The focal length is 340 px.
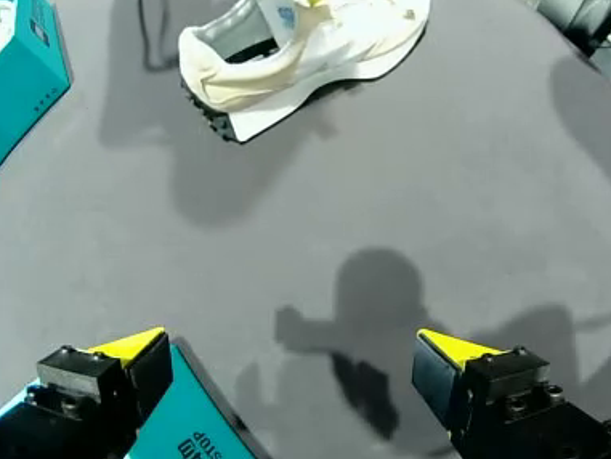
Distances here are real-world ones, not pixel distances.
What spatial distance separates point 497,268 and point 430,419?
0.147 meters

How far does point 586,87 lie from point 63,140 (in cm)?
69.9

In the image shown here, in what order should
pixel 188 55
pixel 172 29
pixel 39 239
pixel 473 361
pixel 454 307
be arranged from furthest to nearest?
pixel 172 29 → pixel 39 239 → pixel 454 307 → pixel 188 55 → pixel 473 361

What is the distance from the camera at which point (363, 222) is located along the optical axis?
295mm

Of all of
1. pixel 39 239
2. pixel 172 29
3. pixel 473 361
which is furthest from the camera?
pixel 172 29

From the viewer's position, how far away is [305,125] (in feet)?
1.061

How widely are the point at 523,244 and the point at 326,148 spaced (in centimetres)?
21.1

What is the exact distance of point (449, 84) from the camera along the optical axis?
315 millimetres

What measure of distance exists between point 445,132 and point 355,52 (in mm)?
117

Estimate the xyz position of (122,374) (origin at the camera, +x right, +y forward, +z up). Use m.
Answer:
(-0.047, 0.073, -0.038)

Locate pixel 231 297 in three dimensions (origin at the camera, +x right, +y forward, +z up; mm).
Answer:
(-66, 294, -61)

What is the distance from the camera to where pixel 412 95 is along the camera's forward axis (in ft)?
1.040

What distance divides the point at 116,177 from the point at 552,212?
1.529 ft

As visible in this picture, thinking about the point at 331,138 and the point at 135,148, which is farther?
the point at 135,148

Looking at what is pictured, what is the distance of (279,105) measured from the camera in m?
0.317

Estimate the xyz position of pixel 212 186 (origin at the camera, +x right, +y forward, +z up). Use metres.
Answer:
(-0.091, 0.321, 0.041)

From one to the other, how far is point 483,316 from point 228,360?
0.228 meters

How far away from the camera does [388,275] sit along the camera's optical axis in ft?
0.927

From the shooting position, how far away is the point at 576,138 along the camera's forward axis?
0.929 ft

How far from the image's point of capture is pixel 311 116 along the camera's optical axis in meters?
0.325

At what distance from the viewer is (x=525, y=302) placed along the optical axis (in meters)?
0.259

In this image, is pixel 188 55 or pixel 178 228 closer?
pixel 188 55

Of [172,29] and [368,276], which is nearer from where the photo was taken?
[368,276]
